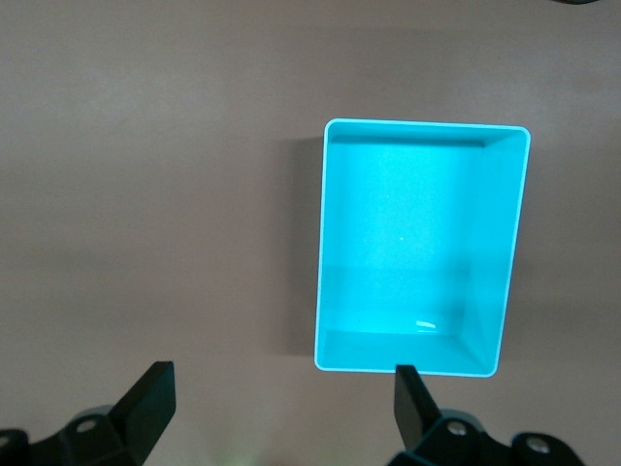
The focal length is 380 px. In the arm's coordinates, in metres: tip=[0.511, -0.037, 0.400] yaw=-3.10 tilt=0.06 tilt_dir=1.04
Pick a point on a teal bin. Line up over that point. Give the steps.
Teal bin: pixel (421, 198)
Going straight down, the gripper lands at: (311, 231)
Offset right in the image ≈ 0.158 m
Offset up in the image ≈ 0.047 m
Image right, in the arm's axes = (cos(yaw), sin(yaw)) = (cos(-3.10), sin(-3.10)) = (-0.999, -0.042)
Image up, in the arm's axes = (-sin(yaw), cos(yaw)) = (0.042, -0.999)
Move = offset right × image right + offset up × image up = 0.158 × (-0.999, -0.042) + 0.047 × (0.042, -0.999) = (-0.156, -0.054) m
New position = tip + move = (0.511, -0.037) + (-0.156, -0.054) = (0.355, -0.091) m
Distance to move = √((-0.156)² + (-0.054)²) = 0.165 m
Lined up before moving (within 0.02 m)? 0.165 ≥ 0.02, so no
